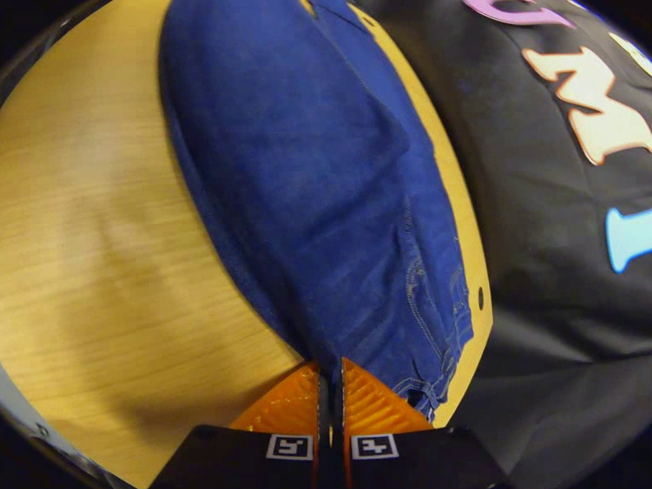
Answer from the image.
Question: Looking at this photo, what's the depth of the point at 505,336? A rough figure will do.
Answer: about 65 cm

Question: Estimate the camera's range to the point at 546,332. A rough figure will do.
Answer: about 55 cm

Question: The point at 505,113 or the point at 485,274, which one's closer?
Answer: the point at 505,113

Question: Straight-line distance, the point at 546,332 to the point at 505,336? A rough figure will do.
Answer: about 15 cm

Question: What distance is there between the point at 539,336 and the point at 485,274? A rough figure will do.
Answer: about 34 cm

